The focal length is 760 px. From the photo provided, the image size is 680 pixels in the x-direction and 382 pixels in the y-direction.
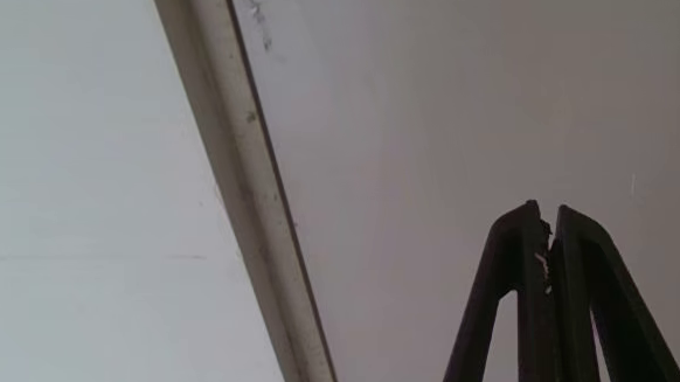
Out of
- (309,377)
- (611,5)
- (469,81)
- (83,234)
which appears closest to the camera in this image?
(611,5)

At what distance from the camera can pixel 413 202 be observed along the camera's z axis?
1.875 feet

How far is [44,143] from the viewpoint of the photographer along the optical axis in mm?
568

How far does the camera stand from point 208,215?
578 mm

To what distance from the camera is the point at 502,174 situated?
1.775ft

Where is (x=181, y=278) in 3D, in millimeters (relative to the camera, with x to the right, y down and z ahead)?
(-119, 69, 621)

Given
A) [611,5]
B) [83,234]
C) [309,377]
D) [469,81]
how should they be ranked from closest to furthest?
[611,5]
[469,81]
[83,234]
[309,377]

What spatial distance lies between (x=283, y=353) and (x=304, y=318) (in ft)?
0.12

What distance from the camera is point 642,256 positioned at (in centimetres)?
55.6

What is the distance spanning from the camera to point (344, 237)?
60.5 centimetres

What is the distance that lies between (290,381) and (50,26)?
1.134 ft

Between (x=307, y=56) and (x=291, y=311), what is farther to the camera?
(x=291, y=311)

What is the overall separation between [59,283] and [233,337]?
0.14m

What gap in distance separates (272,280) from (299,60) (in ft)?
0.66

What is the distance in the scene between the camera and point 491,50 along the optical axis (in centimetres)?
48.9

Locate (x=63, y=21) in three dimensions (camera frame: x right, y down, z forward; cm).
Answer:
(-16.2, -10.1, 50.8)

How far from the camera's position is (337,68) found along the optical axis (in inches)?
20.48

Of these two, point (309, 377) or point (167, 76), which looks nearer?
point (167, 76)

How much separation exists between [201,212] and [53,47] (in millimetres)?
140

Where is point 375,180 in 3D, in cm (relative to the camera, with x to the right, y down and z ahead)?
(2.9, -0.8, 56.7)

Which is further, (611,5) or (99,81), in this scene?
(99,81)

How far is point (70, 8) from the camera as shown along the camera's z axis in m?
0.50

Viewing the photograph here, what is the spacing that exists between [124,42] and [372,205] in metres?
0.20
